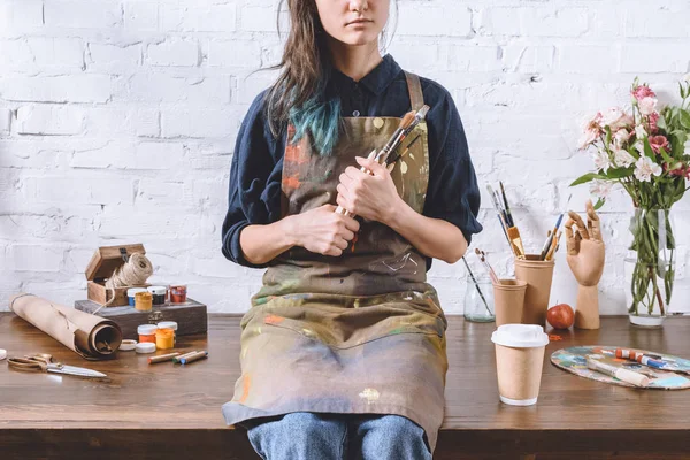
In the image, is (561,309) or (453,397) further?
(561,309)

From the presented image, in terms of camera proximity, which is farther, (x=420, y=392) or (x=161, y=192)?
(x=161, y=192)

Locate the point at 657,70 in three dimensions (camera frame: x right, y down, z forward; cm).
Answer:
(86, -44, 226)

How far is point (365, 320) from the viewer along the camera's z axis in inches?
61.1

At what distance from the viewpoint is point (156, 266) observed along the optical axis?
2.31m

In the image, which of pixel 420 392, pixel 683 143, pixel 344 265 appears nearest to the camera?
pixel 420 392

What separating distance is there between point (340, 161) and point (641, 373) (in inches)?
29.6

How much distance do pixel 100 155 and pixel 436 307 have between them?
3.66 ft

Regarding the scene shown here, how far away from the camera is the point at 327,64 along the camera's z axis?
1692mm

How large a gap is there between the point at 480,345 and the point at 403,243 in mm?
451

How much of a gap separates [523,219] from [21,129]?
1417 mm

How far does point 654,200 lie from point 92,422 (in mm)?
1479

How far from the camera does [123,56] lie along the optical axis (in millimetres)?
2223

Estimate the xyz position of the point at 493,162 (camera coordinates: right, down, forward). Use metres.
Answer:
(0.41, -0.19, 2.28)

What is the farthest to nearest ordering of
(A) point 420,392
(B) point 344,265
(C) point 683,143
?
(C) point 683,143
(B) point 344,265
(A) point 420,392

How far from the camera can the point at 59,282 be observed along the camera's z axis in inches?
91.0

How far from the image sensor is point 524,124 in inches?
89.4

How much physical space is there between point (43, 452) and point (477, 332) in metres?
1.10

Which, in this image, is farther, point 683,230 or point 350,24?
point 683,230

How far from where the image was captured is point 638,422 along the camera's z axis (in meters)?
1.40

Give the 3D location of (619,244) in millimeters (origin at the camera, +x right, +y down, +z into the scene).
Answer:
(778, 41, 2322)

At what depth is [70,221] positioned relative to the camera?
2285 millimetres

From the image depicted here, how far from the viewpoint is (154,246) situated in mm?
2303
